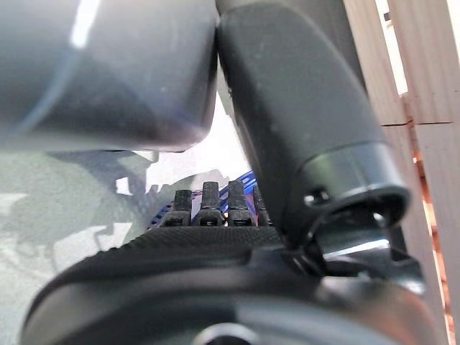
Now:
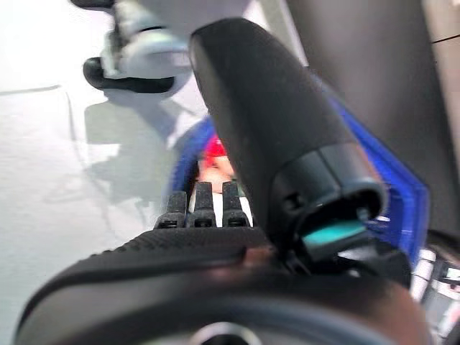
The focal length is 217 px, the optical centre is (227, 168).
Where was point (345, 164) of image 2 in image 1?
on the gripper
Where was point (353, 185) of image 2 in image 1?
on the gripper
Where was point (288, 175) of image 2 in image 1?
on the gripper
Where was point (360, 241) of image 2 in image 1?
on the gripper
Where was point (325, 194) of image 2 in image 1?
on the gripper
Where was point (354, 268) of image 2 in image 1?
on the gripper
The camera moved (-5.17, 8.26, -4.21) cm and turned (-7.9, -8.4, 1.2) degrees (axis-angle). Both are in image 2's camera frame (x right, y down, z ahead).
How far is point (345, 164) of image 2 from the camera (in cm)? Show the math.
Same point in image 1: it moves with the camera, so can't triangulate
Depth ≈ 5.3 cm
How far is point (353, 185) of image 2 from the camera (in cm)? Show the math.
Same point in image 1: it moves with the camera, so can't triangulate
Depth ≈ 5.1 cm
